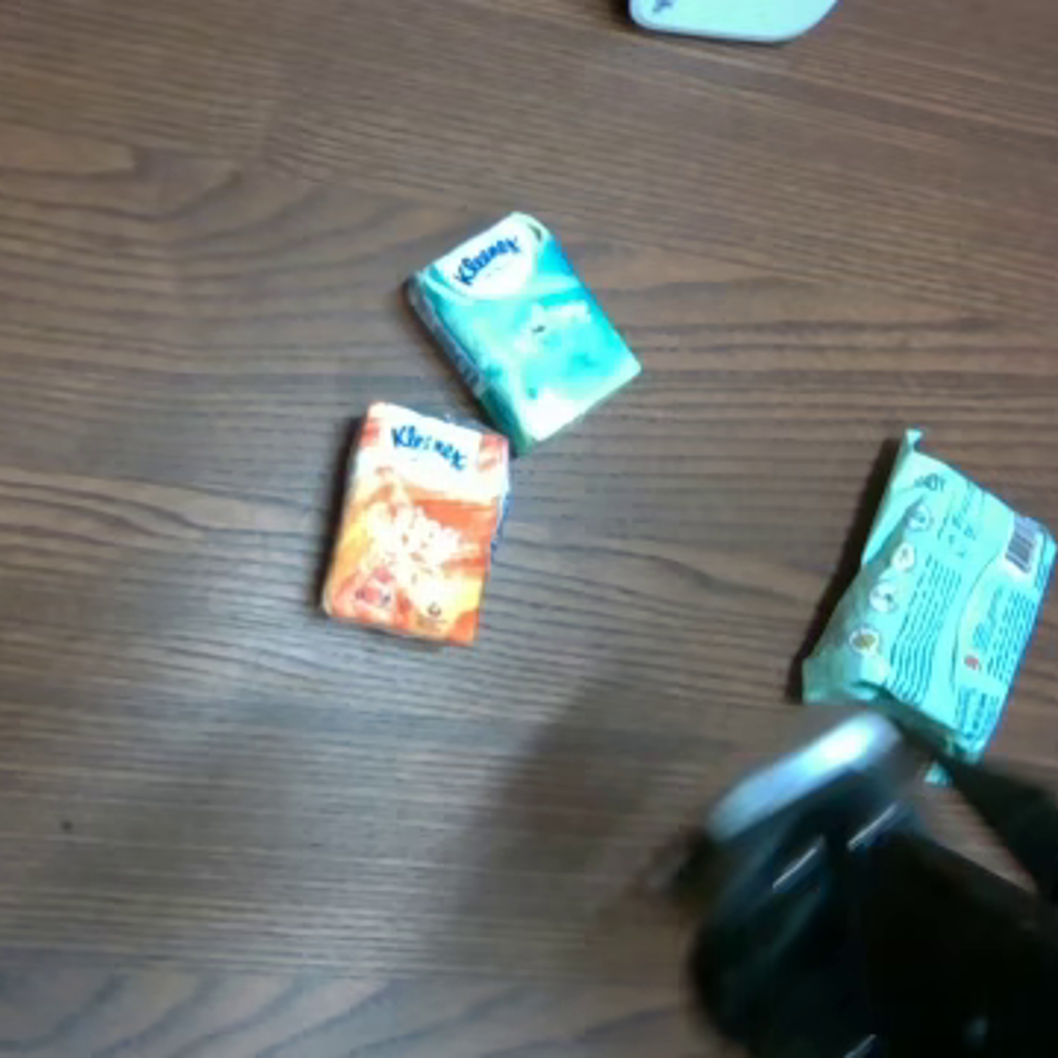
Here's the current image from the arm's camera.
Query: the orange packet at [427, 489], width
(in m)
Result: 0.050
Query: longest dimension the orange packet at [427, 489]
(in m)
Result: 0.072
